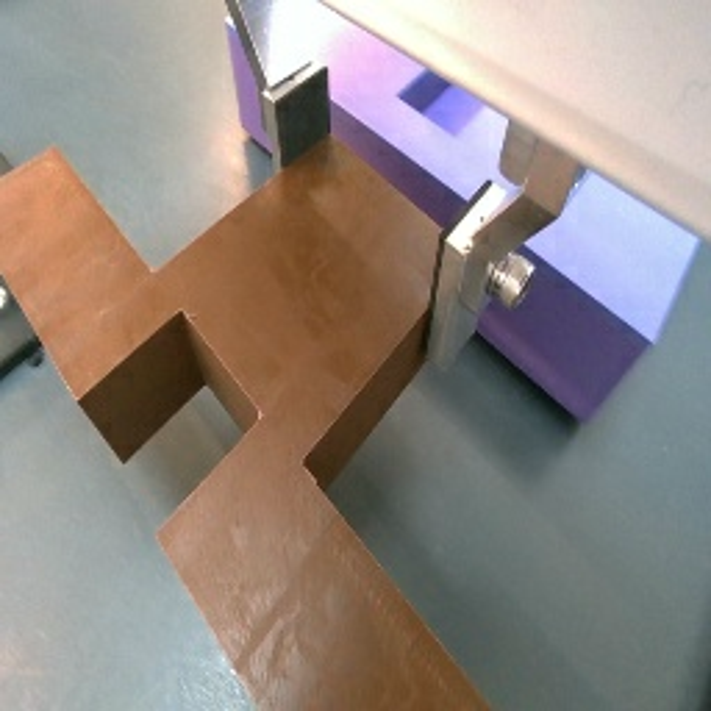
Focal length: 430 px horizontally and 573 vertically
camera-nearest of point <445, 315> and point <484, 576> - point <445, 315>
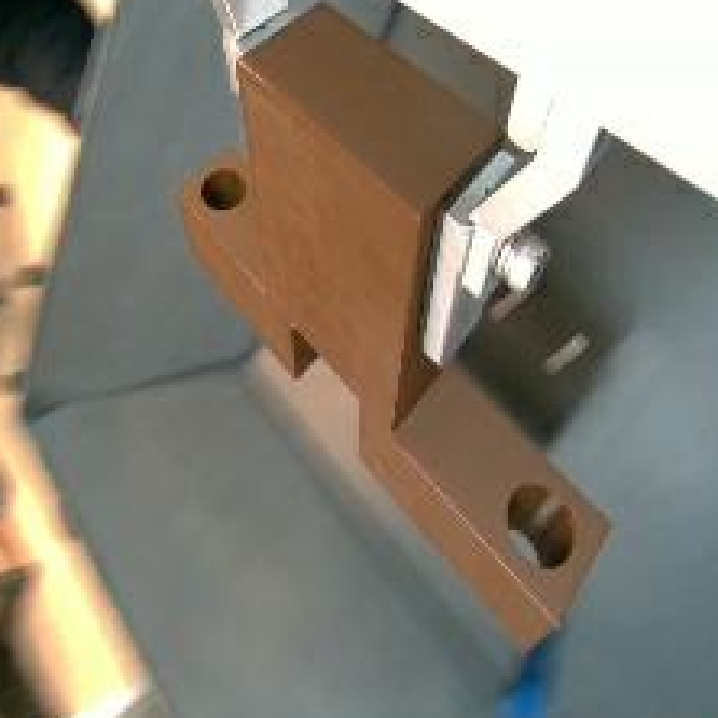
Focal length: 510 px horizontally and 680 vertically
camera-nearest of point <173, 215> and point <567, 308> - point <567, 308>
